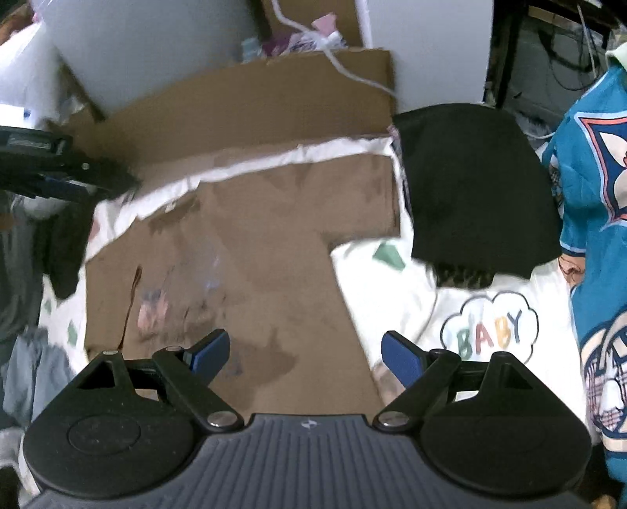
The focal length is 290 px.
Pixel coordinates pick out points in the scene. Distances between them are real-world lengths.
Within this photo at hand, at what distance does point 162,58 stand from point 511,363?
0.780 metres

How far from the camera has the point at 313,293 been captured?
0.445 meters

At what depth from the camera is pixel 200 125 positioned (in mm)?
629

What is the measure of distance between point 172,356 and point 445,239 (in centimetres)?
38.6

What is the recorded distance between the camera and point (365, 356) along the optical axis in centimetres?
38.7

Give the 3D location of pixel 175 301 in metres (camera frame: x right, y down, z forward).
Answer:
(-0.255, 0.067, 0.493)

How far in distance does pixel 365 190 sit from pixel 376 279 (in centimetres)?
17.4

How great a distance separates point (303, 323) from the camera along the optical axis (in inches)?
16.80

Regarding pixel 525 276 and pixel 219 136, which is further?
pixel 219 136

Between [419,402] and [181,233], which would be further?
[181,233]

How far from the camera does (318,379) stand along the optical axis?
0.385m

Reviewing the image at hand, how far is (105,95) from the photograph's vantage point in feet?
1.796

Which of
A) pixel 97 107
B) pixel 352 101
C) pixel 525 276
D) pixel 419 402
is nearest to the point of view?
pixel 419 402

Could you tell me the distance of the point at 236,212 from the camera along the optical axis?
554 mm

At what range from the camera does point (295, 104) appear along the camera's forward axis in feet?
1.790

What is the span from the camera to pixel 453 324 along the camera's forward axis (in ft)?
1.245

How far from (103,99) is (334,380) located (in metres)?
0.904

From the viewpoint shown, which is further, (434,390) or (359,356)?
(359,356)

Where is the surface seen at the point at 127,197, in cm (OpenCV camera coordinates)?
(-53.5, -19.6, 69.8)

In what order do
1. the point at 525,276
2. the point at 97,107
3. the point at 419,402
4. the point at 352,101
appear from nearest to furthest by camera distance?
the point at 419,402 → the point at 525,276 → the point at 352,101 → the point at 97,107

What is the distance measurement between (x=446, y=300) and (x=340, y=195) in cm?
26.2

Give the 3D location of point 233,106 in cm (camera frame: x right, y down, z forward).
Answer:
(-18.0, -36.0, 57.1)

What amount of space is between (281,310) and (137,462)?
40.9 centimetres
